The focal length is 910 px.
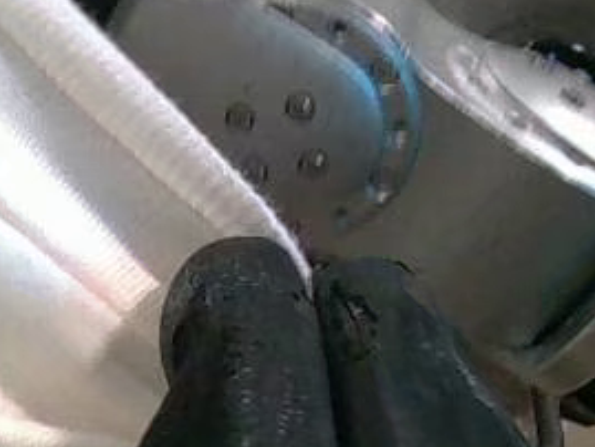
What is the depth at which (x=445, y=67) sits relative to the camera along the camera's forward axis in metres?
0.164

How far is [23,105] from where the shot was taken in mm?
98

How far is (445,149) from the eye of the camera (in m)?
0.167

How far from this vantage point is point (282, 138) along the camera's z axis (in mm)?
168

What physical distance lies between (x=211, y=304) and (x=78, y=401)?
0.102 feet

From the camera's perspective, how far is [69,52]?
0.096 m

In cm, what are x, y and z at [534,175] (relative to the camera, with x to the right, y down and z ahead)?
(4.3, -0.9, 16.6)

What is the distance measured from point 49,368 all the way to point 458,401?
0.050 meters

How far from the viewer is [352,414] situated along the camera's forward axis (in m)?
0.067

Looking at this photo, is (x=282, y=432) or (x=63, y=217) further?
(x=63, y=217)

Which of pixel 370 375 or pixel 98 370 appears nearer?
pixel 370 375

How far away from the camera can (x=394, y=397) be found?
67mm

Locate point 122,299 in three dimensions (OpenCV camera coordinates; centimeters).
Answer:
(-2.0, 0.9, 10.2)

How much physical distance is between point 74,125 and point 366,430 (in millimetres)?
53

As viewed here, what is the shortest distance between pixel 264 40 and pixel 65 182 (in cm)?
7.1

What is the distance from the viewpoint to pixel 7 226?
9.7cm

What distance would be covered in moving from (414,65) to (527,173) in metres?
0.029

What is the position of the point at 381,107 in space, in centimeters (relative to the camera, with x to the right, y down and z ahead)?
(1.5, -2.1, 16.2)

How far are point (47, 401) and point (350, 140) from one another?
0.084 metres

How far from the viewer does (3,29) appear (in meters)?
0.096
